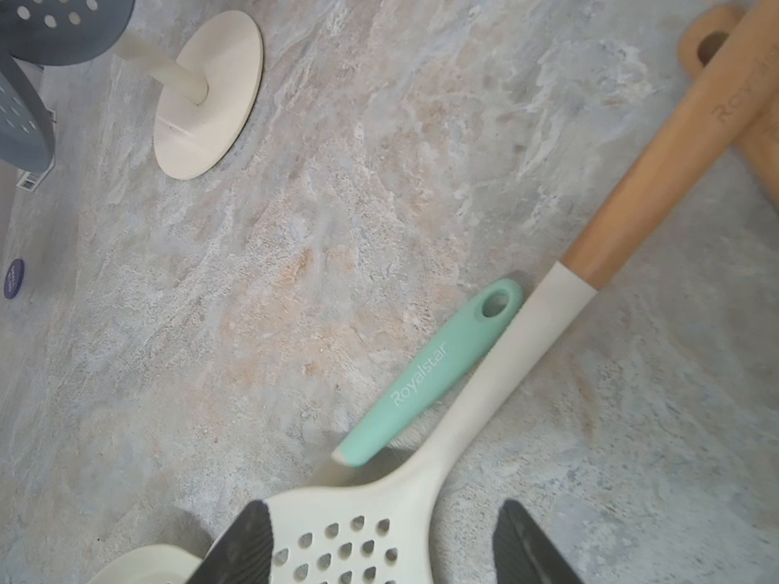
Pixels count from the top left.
Q1. whats the distance to the mint green handle @ column 470, row 331 from the gripper fingers
A1. approximately 11.0 cm

